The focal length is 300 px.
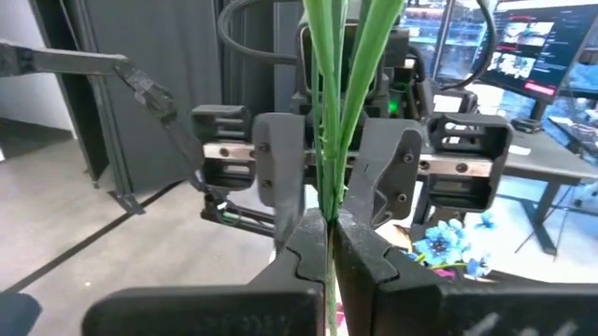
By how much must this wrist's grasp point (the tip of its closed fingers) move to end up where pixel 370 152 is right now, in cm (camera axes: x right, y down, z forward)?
(2.1, -2.6, 3.7)

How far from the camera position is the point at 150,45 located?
204.7cm

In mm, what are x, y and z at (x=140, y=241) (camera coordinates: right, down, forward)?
(-1095, 487, 2000)

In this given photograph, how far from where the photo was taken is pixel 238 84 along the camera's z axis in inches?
106.66

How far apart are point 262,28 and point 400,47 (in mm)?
2655

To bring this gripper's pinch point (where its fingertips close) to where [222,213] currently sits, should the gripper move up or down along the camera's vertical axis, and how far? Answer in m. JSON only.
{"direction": "down", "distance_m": 0.111}

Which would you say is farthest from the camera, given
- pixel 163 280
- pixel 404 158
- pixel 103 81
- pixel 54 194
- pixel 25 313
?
pixel 54 194

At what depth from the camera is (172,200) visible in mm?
2455

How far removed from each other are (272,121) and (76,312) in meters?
1.922

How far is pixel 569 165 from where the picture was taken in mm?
998

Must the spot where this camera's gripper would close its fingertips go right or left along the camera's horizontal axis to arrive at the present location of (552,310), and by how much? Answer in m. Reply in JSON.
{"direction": "right", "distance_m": 0.019}

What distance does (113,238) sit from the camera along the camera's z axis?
2.014 m

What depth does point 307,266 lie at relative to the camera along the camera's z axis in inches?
2.54

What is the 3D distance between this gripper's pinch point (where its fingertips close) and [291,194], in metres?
0.037

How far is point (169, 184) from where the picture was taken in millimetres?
2607

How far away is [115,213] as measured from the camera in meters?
2.248

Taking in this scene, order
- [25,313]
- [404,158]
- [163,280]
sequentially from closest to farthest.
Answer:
[404,158] → [25,313] → [163,280]

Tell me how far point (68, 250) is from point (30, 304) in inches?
41.72

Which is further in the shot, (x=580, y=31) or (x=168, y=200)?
(x=168, y=200)

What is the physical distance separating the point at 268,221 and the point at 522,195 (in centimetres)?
273.8

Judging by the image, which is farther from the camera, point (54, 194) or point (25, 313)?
point (54, 194)

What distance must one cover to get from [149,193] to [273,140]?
2680mm

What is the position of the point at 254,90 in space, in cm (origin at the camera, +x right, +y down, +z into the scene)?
(-47.7, -74.2, 286.6)

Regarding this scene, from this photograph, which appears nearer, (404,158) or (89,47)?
(404,158)

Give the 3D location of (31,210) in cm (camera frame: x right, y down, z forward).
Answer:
(-204.3, 31.6, 222.9)

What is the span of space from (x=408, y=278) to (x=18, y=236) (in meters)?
2.737

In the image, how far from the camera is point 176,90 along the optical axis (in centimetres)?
230.1
